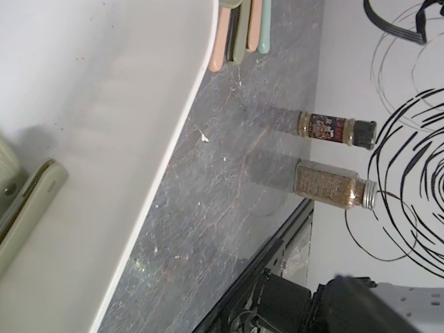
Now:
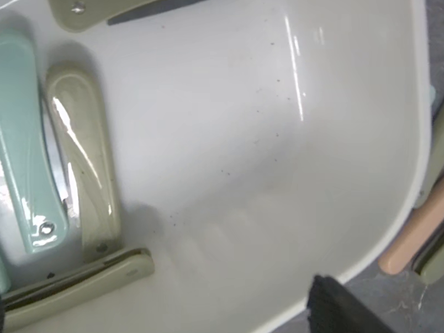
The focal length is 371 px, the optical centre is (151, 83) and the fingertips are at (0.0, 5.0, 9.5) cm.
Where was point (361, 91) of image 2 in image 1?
out of view
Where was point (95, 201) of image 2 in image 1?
out of view
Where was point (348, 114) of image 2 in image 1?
out of view
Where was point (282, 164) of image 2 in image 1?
[119, 26]
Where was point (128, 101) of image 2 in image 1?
out of view
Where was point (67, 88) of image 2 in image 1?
out of view
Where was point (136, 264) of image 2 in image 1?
[51, 176]
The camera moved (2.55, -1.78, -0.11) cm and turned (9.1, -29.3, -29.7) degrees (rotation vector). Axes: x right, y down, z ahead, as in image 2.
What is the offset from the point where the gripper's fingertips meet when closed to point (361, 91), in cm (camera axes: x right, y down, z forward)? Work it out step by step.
Match in image 1: out of view, so can't triangulate
Depth by eye ~ 16.8 cm
Right of the camera = (x - centre x) * depth / focal length = (361 - 151) * 16.8 / 371 = 9.5 cm
Down from the camera = (y - centre y) * depth / focal length = (91 - 83) * 16.8 / 371 = 0.4 cm
From the fingertips = (right, down, depth) - fingertips = (9.5, 0.4, 16.8) - (0.0, 5.0, 9.5) = (9.5, -4.6, 7.3) cm
Between the fingers? no
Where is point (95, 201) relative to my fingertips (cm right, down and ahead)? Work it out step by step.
Match in image 1: out of view, so can't triangulate
Depth by eye ~ 17.7 cm
Right of the camera ~ -2.7 cm
Down from the camera ~ 5.2 cm
From the fingertips = (right, down, depth) - fingertips = (-2.7, 5.2, 17.7) - (0.0, 5.0, 9.5) = (-2.7, 0.2, 8.2) cm
Between the fingers? no
